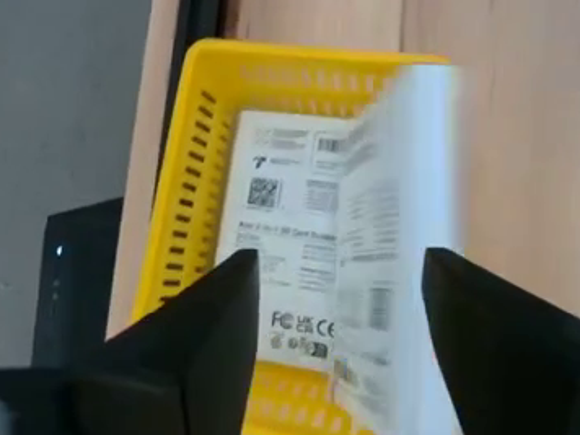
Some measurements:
At what distance from the camera does the yellow basket near column 201, row 127 appear?
Answer: I'd say 23.6 centimeters.
How much further along its pointing direction must the tool tip go to reach the level of the white printed packet near column 409, row 210?
Answer: Looks like 8.6 centimeters.
In this picture, the white printed packet near column 409, row 210 is left of the gripper or right?
Answer: Right, that's it.
how far sideways is the yellow basket near column 201, row 127 from the tool tip
Answer: Roughly 5.4 centimeters to the left for the yellow basket near column 201, row 127.
